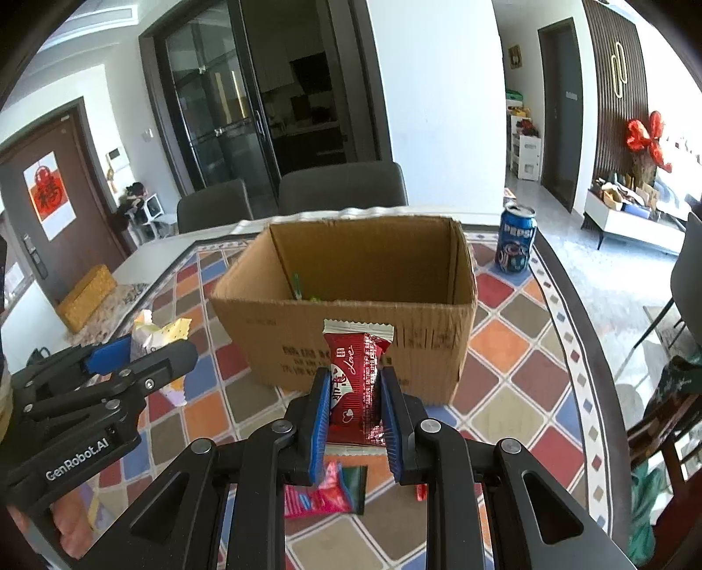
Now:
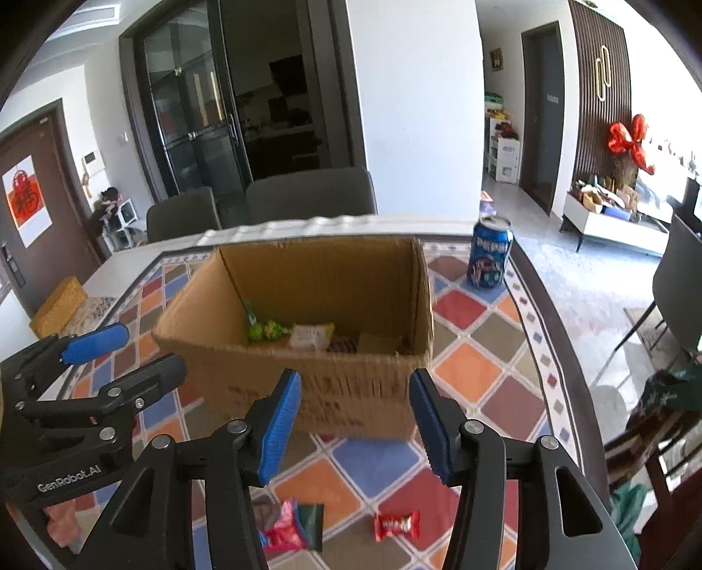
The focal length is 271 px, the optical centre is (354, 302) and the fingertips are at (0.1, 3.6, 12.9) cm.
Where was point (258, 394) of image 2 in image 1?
[312, 356]
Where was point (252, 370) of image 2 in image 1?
[312, 325]
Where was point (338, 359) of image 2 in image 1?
[397, 306]
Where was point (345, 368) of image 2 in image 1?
[403, 316]
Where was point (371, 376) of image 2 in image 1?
[426, 325]
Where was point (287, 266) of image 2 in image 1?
[334, 242]
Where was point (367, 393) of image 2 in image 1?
[420, 343]
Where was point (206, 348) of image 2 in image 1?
[268, 304]
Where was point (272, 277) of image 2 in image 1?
[319, 252]
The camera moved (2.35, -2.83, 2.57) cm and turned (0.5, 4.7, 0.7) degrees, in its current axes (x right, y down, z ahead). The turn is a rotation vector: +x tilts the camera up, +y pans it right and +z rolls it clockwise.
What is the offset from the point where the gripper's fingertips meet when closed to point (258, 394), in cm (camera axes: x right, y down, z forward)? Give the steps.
Match in image 1: (312, 356)
Lens distortion: too large to triangulate
Estimated depth ≈ 20.5 cm
Right of the camera ≈ -8.0 cm
Down from the camera ≈ 7.7 cm
From the fingertips = (right, down, depth) - fingertips = (-8.0, 7.7, 20.5) - (0.1, 3.6, 12.9) = (-8.1, 4.1, 7.6) cm
Between the fingers? no
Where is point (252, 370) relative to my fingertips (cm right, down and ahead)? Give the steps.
Match in image 1: (312, 325)
Lens distortion: too large to triangulate
Estimated depth ≈ 17.7 cm
Right of the camera ≈ -7.2 cm
Down from the camera ≈ 4.8 cm
From the fingertips = (right, down, depth) - fingertips = (-7.2, 4.8, 17.7) - (0.1, 3.6, 12.9) = (-7.3, 1.2, 4.8) cm
Between the fingers? no
